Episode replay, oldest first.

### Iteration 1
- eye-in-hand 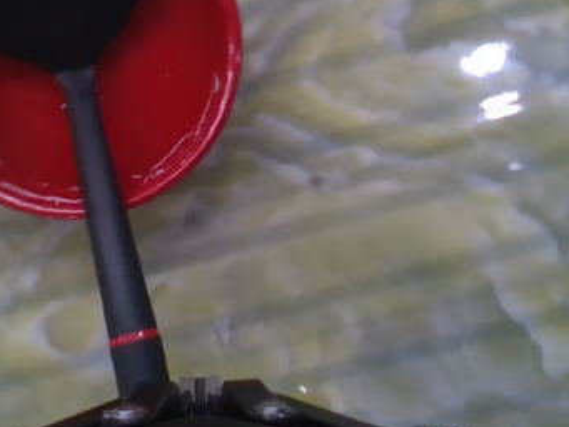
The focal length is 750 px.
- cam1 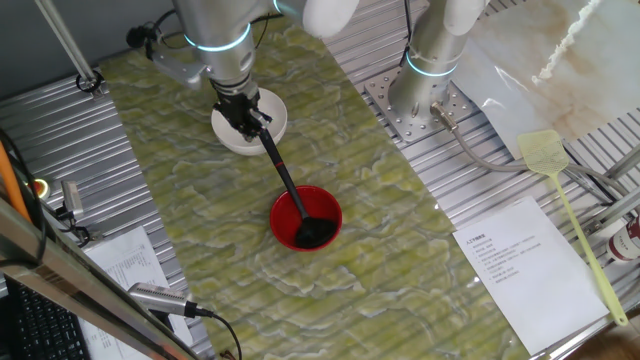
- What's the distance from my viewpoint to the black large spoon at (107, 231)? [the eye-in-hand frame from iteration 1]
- Approx. 333 mm.

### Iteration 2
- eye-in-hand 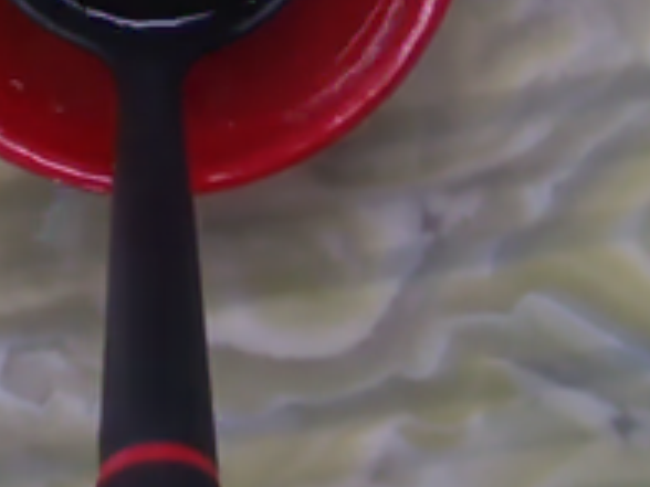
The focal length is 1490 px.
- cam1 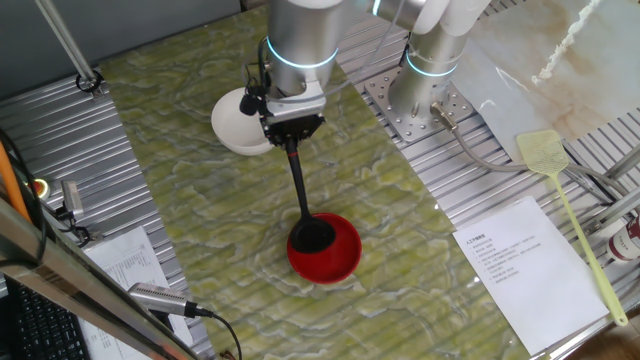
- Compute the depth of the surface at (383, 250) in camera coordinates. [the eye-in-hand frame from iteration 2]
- Approx. 444 mm.
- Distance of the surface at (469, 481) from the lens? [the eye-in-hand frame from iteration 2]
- Approx. 454 mm.
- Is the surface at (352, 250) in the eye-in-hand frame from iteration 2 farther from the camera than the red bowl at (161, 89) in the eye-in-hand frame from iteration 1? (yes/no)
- Yes.
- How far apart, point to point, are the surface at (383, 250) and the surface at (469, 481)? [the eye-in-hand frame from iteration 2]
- Approx. 73 mm.
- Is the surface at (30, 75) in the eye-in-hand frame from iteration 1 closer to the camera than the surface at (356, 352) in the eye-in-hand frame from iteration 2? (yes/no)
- Yes.
